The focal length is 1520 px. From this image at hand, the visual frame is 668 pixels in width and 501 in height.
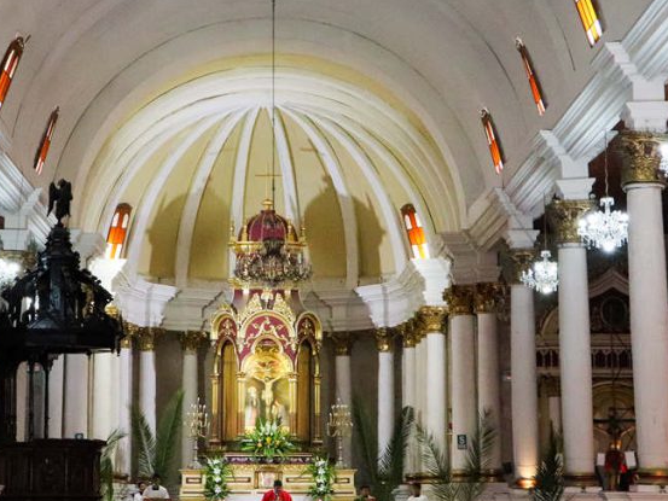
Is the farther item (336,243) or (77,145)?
(336,243)

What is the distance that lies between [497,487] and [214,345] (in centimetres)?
963

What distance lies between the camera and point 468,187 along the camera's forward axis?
27.1 metres

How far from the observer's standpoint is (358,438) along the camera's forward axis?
33.9m

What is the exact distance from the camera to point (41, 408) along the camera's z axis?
87.4 feet

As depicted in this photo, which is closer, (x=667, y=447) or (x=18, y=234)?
(x=667, y=447)

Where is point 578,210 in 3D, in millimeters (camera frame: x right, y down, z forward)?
(3293, -541, 20677)

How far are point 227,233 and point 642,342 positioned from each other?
19188 millimetres

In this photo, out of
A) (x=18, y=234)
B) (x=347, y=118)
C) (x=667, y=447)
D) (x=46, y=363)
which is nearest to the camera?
(x=667, y=447)

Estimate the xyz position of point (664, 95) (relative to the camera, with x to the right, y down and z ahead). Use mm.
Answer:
(3814, -1787, 17668)

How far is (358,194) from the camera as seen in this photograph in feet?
112

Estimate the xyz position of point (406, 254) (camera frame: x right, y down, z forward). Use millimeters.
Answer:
(1565, 77, 32952)

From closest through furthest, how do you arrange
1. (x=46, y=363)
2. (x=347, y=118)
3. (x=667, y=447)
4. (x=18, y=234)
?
(x=667, y=447)
(x=46, y=363)
(x=18, y=234)
(x=347, y=118)

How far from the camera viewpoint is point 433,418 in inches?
1178

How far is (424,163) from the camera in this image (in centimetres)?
2968

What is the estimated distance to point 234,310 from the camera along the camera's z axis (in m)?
32.4

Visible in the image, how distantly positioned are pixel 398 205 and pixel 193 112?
5006 millimetres

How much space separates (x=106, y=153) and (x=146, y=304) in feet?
19.4

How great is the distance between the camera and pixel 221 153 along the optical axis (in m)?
33.6

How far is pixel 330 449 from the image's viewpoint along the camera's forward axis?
110 feet

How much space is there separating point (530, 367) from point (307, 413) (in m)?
9.35

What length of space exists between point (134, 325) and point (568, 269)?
47.1 feet
